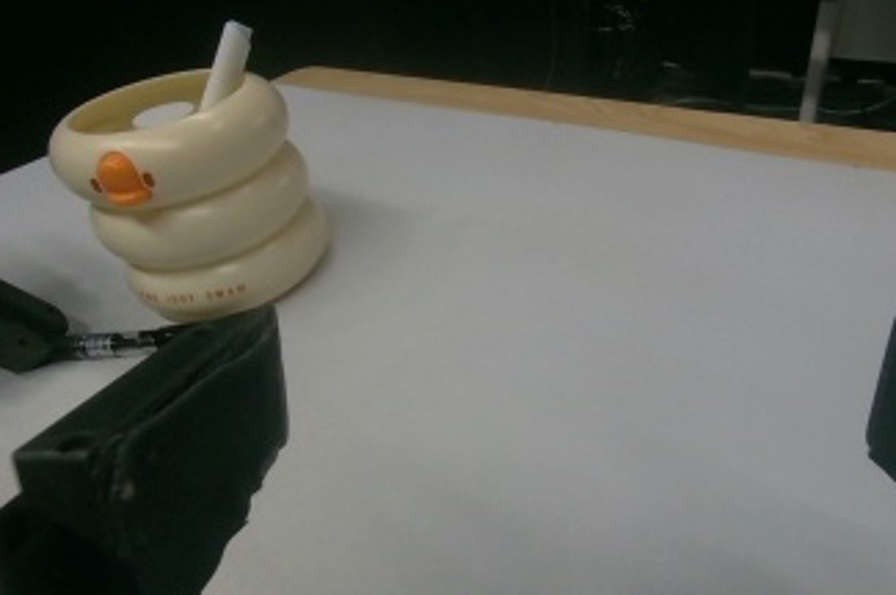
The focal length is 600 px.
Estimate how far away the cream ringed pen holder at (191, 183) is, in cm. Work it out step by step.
True span: about 9.7 cm
Edge pixels: (94, 229), (302, 157)
Span in pixels = sqrt((302 - 94)^2 + (229 - 157)^2) = 220 px
Depth = focal length * true span / span in pixels = 600 * 9.7 / 220 = 26.5 cm
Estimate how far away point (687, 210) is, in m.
0.331
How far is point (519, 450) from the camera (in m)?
0.220
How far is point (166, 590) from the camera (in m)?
0.062
